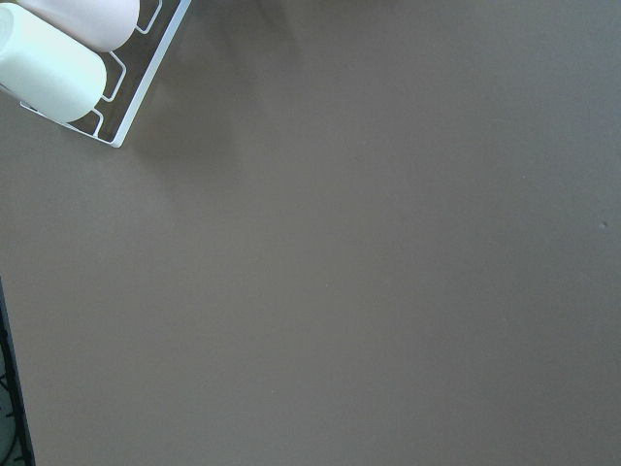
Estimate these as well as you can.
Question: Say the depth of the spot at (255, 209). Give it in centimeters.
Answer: It's 47.0 cm away.

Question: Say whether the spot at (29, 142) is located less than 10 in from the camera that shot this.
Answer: No.

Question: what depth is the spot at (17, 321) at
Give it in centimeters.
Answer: The spot at (17, 321) sits about 49.3 cm away.

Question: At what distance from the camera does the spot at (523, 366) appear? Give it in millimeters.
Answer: Estimated at 411 mm.

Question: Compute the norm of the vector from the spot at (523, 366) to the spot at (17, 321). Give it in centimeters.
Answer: About 52.2 cm, straight-line.

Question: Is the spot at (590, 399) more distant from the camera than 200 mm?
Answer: Yes.

